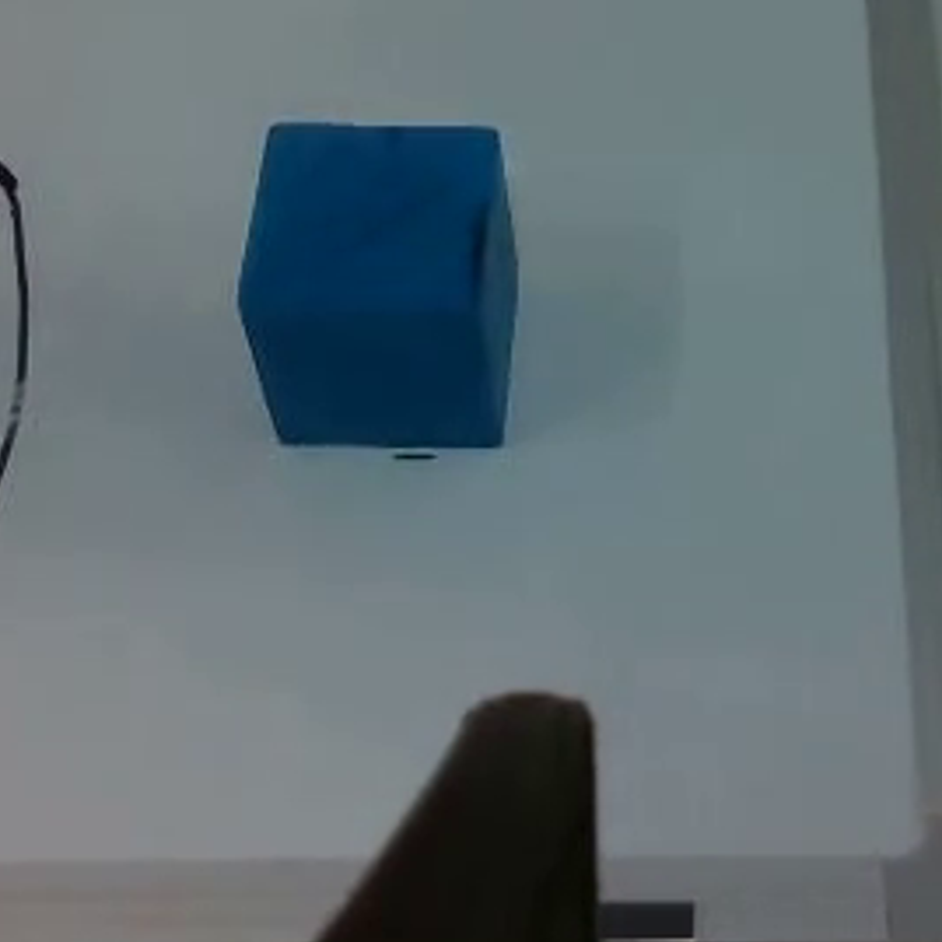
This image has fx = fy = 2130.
**Question:** I'm about to grab the blue cube. How wide is it?
**Answer:** My estimate is 5.9 centimetres.

**Question:** What's the depth of the blue cube in this frame?
**Answer:** Close to 41.6 centimetres.

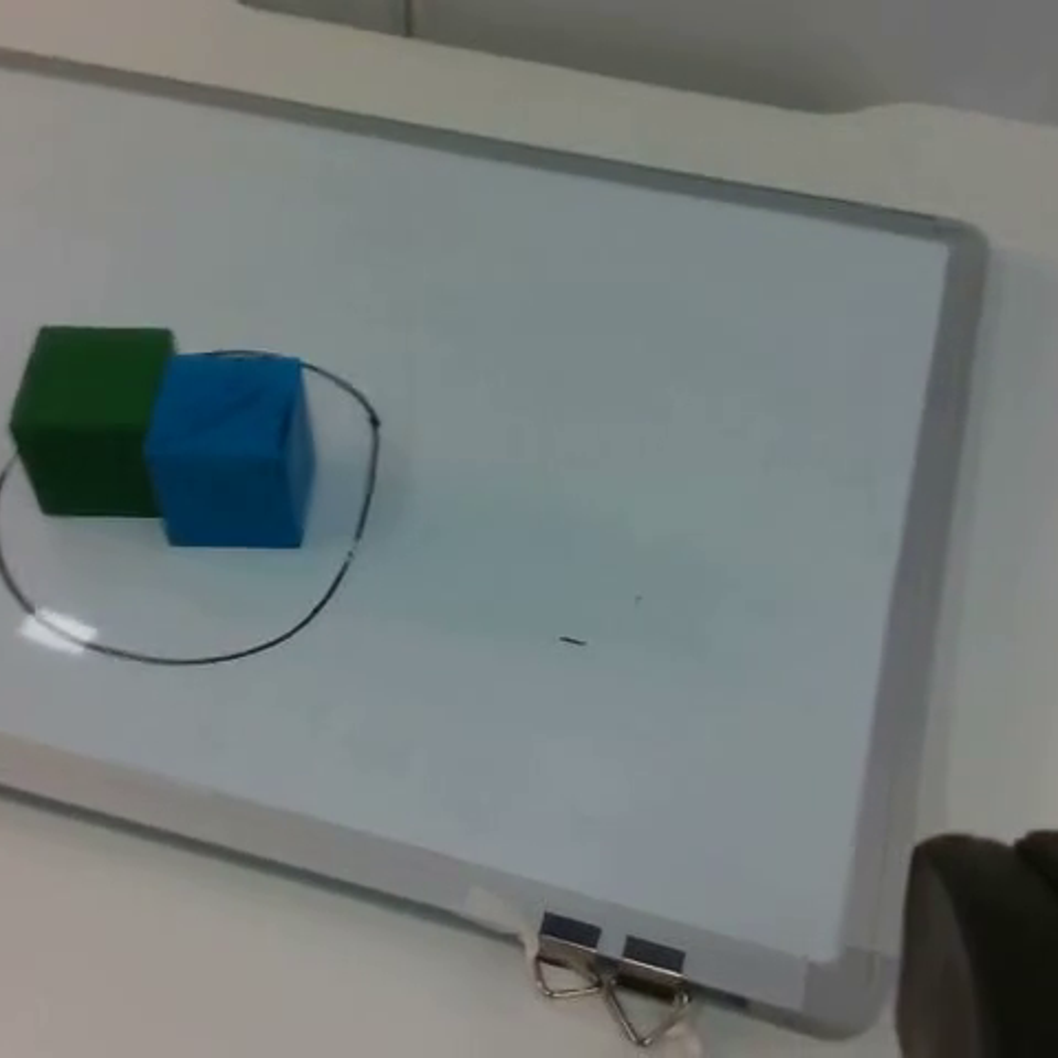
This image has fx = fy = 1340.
**Question:** I'm about to grab the green cube @ <89, 386>. How wide is it?
**Answer:** My estimate is 4.6 centimetres.

**Question:** What's the depth of the blue cube @ <232, 430> in this frame?
**Answer:** Close to 45.0 centimetres.

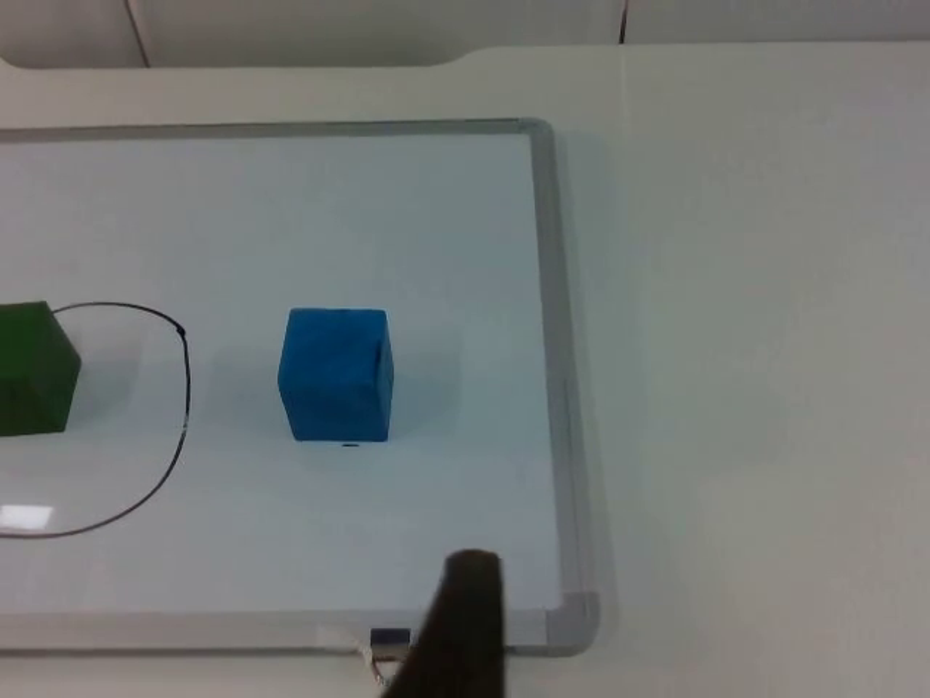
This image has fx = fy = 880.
**Question:** What's the depth of the blue cube @ <337, 362> in this frame?
**Answer:** Close to 41.6 centimetres.

